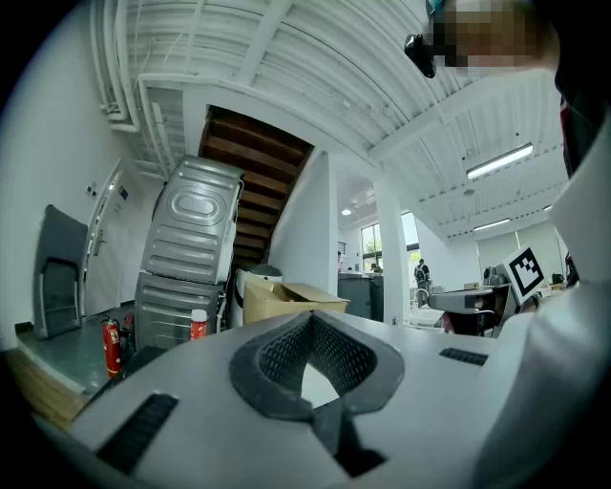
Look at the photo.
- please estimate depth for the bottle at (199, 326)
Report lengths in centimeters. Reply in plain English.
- Measured from the camera, the bottle at (199, 326) is 41.4 centimeters away.
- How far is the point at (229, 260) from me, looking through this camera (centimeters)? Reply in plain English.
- The range from the camera to the point at (229, 260) is 95.4 centimeters.
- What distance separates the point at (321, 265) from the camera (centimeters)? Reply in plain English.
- As far as I can tell, the point at (321, 265) is 126.3 centimeters from the camera.
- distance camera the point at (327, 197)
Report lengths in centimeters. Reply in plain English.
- The camera is separated from the point at (327, 197) by 137.5 centimeters.
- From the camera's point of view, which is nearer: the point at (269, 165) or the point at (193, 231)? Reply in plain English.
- Weighing the point at (269, 165) against the point at (193, 231) for camera distance, the nearer is the point at (193, 231).
